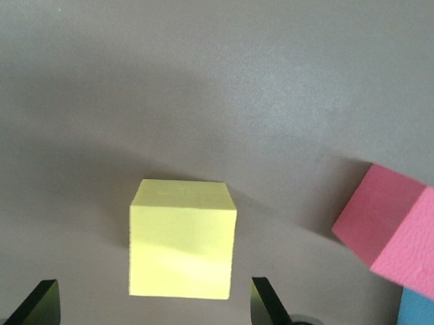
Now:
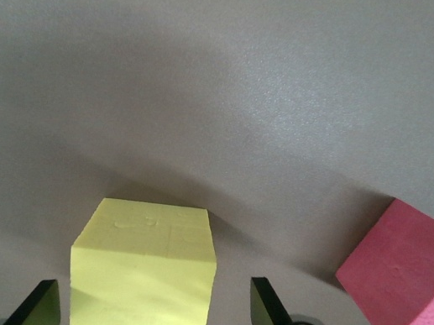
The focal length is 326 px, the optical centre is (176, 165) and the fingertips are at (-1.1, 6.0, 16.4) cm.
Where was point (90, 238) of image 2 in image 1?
[142, 201]
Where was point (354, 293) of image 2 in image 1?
[345, 238]
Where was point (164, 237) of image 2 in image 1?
[195, 198]
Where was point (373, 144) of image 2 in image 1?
[351, 121]
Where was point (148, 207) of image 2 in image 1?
[179, 182]
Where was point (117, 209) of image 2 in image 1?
[155, 184]
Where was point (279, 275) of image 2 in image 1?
[286, 233]
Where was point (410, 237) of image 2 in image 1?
[384, 190]
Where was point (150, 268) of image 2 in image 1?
[188, 217]
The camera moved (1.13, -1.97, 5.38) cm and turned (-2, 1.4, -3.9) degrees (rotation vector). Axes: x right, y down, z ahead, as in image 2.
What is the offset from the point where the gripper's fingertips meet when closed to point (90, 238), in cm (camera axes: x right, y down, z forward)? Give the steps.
In image 1: (142, 201)
Lens distortion: small
With the camera's turn undone = (142, 201) rotated by (2, -1.4, 3.9) degrees = (132, 187)
Disparity in y = 187 - 238 = -51 px
Pixels from centre = 187 - 165 = 22 px
Depth = (focal length * move down - pixels from centre * move ahead) / disparity = (326 * (-1.97) - 22 * 5.38) / (-51) = (-642.22 - 118.36) / (-51) = -760.58 / (-51) = 14.9 cm
Right of the camera = (x - centre x) * depth / focal length = (90 - 176) * 14.9 / 326 = -3.9 cm
Down from the camera = (y - centre y) * depth / focal length = (238 - 165) * 14.9 / 326 = 3.3 cm
Offset = (right, down, depth) - fingertips = (-3.9, 3.3, 14.9) - (-1.1, 6.0, 16.4) = (-2.8, -2.7, -1.5) cm
If I closed now, would that point be between the fingertips? no
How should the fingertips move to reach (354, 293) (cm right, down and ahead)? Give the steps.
In image 1: (345, 238)
Lens distortion: small
With the camera's turn undone = (345, 238) rotated by (2, -1.4, 3.9) degrees = (329, 236)
Disparity in y = 236 - 293 = -57 px
Pixels from centre = 236 - 165 = 71 px
Depth = (focal length * move down - pixels from centre * move ahead) / disparity = (326 * (-1.97) - 71 * 5.38) / (-57) = (-642.22 - 381.98) / (-57) = -1024.2 / (-57) = 18.0 cm
Right of the camera = (x - centre x) * depth / focal length = (354 - 176) * 18.0 / 326 = 9.8 cm
Down from the camera = (y - centre y) * depth / focal length = (293 - 165) * 18.0 / 326 = 7.1 cm
Offset = (right, down, depth) - fingertips = (9.8, 7.1, 18.0) - (-1.1, 6.0, 16.4) = (10.9, 1.1, 1.6) cm
If I closed now, would that point be between the fingertips? no
